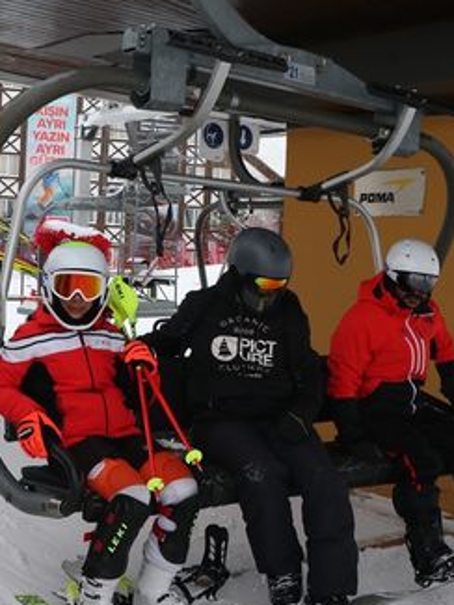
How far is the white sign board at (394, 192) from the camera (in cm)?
522.7
